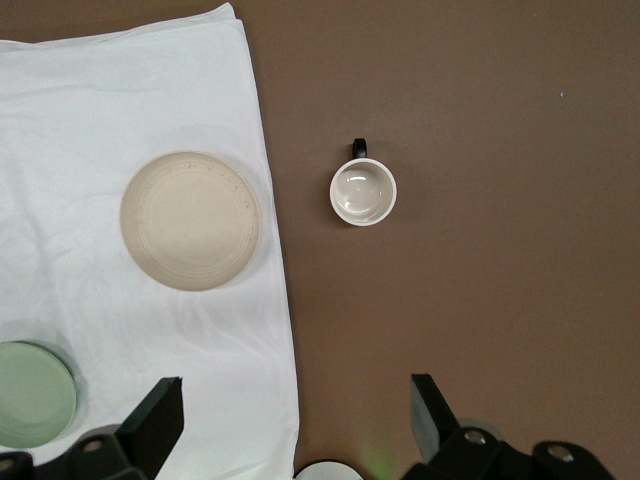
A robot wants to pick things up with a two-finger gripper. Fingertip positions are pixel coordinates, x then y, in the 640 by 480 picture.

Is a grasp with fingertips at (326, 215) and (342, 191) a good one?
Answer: No

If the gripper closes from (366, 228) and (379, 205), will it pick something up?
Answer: No

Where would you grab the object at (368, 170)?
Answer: [[368, 188], [406, 185]]

